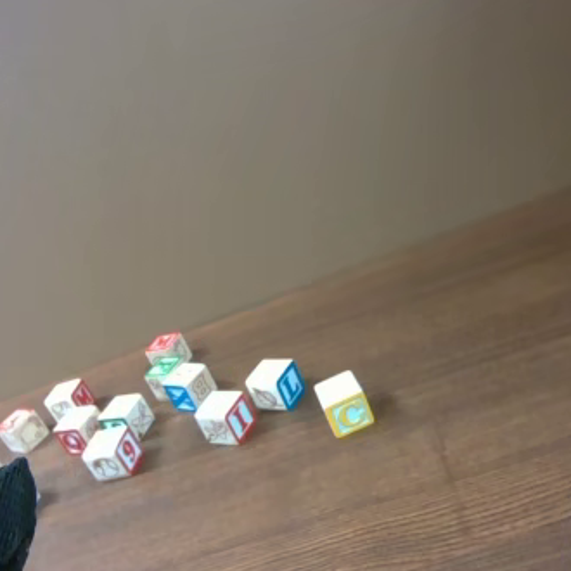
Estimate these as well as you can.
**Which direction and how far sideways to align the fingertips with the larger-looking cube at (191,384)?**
left 4.0 inches

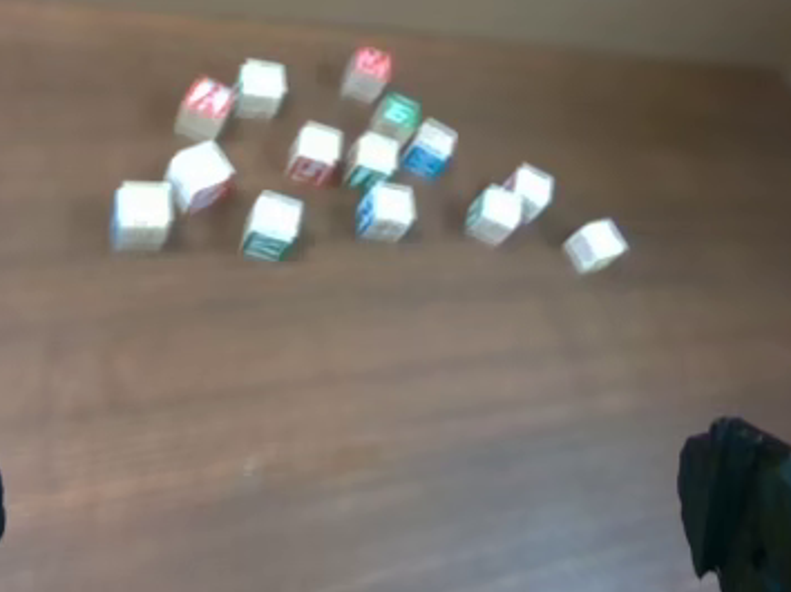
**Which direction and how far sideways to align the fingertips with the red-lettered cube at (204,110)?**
left 4.2 inches

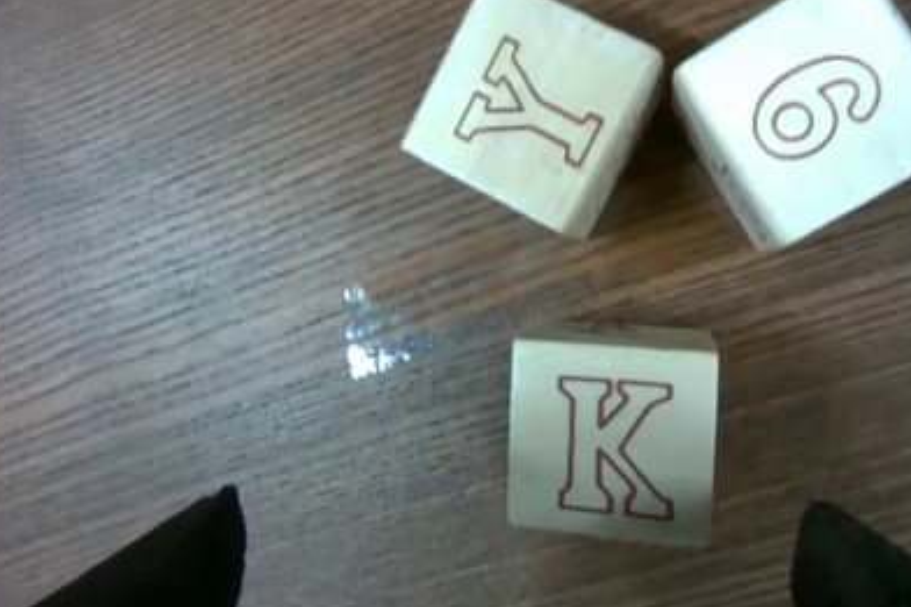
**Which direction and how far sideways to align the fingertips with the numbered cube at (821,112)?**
right 1.6 inches

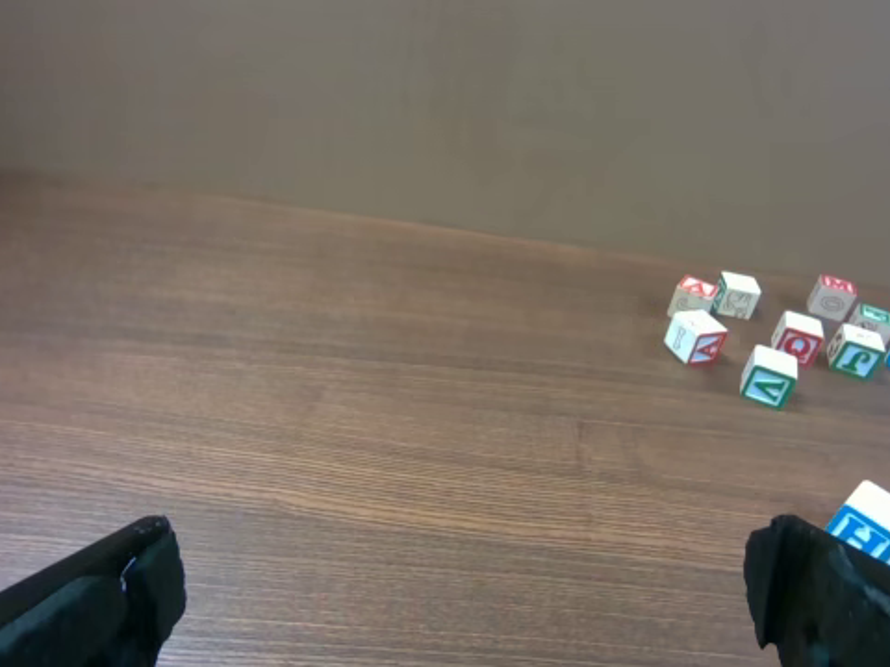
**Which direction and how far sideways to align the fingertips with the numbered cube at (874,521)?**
right 8.0 inches

